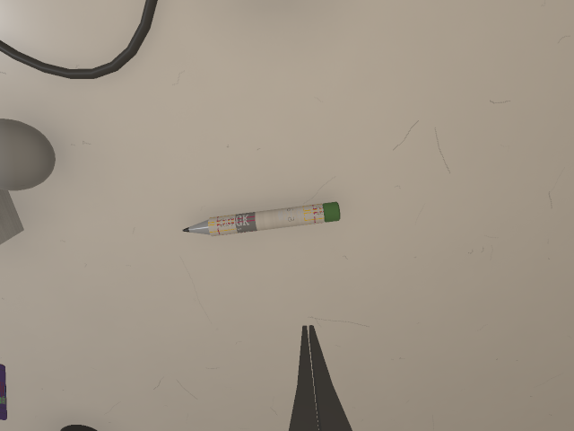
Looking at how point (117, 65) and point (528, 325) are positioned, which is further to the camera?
point (528, 325)

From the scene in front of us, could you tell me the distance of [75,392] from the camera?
29.1cm

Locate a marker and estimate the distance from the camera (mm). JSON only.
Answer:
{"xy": [268, 219], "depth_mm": 200}

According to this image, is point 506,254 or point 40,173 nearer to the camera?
point 40,173

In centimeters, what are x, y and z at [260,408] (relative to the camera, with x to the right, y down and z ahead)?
(-2.7, 19.4, 30.4)

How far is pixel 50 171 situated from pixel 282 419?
0.304 metres

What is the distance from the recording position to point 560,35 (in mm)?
167

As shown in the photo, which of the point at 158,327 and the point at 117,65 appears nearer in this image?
the point at 117,65

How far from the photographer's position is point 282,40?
0.546ft

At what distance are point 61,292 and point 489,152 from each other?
0.327 meters

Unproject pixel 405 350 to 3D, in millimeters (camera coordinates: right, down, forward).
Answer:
(107, 121, 272)

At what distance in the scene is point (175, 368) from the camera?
278mm

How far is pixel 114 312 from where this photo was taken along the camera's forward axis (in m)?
0.248

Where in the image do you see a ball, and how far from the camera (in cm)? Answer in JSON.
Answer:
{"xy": [23, 156], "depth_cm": 16.1}

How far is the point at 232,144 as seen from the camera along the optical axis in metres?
0.190

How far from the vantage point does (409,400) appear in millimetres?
302

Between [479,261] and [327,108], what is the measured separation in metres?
0.165

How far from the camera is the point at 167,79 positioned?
0.174 m

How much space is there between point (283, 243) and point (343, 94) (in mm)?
108
